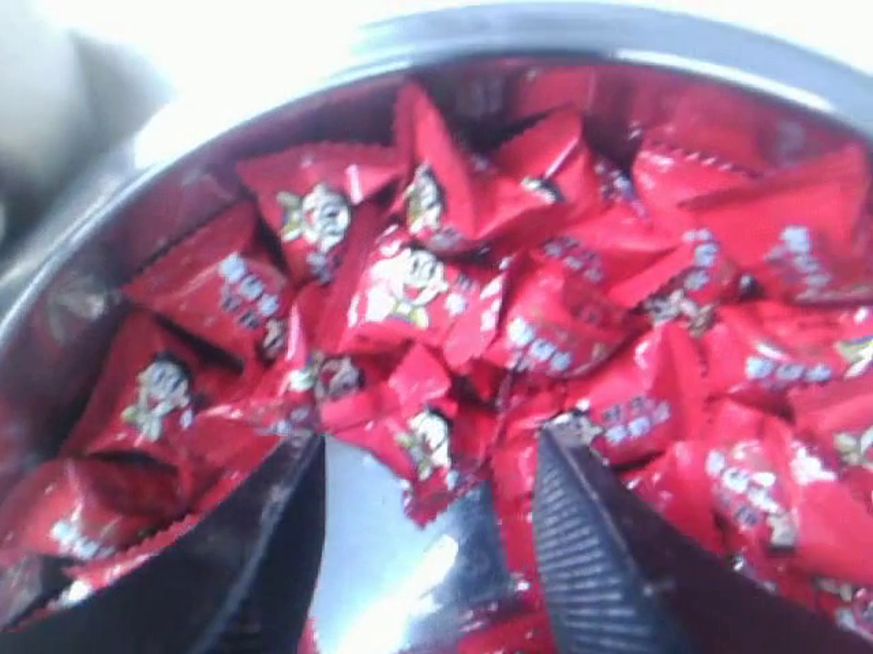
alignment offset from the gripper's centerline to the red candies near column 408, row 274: left: 0.004 meters, then up: 0.031 meters
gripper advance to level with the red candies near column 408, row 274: 0.020 meters
